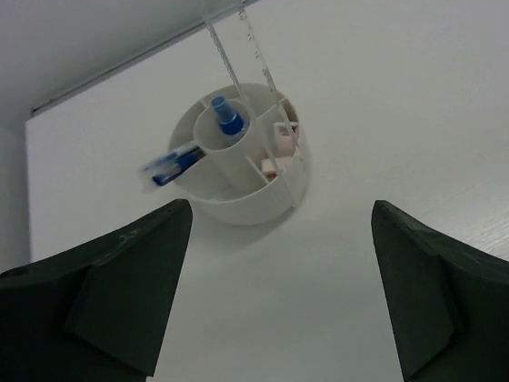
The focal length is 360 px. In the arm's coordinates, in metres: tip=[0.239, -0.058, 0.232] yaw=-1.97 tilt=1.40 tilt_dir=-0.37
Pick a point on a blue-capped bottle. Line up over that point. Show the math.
Blue-capped bottle: at (231, 122)
Spot straight below the gripper: (339, 301)
Error right in the picture ≈ -0.076 m
Error up in the picture ≈ 0.138 m
Picture right, in the arm's axes = (cos(yaw), sin(yaw)) = (cos(-1.97), sin(-1.97)) = (-0.389, -0.921)
Picture up, in the arm's axes = (-sin(yaw), cos(yaw)) = (0.921, -0.389)
Move = error right × picture right + error up × picture up = -0.076 × (-0.389, -0.921) + 0.138 × (0.921, -0.389) = (0.157, 0.016) m
Target = tip + move = (0.239, -0.058) + (0.157, 0.016) = (0.396, -0.042) m
Distance to move = √(0.157² + 0.016²) = 0.158 m
Already lined up (within 0.02 m)? 0.158 ≥ 0.02, so no
